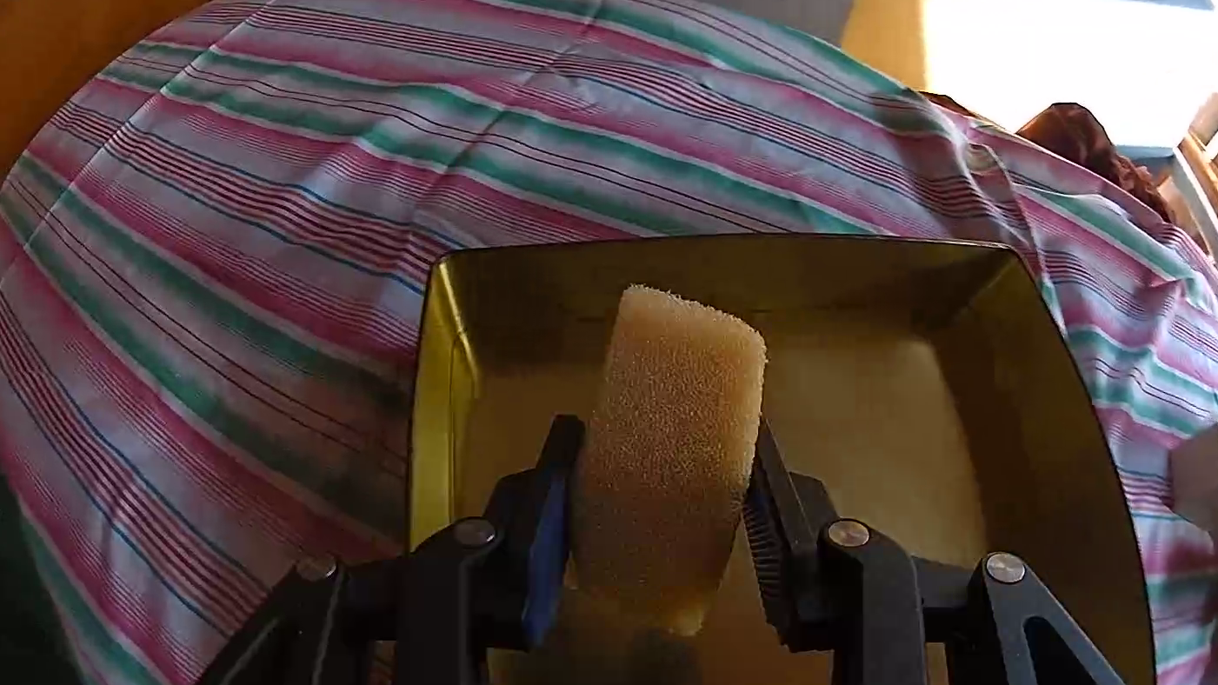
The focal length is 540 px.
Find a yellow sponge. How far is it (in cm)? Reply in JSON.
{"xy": [662, 472], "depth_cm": 9.5}
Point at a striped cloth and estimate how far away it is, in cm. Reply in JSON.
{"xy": [199, 264], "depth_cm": 20.9}
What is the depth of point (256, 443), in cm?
17.0
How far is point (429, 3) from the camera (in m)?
0.362
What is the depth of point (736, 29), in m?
0.370
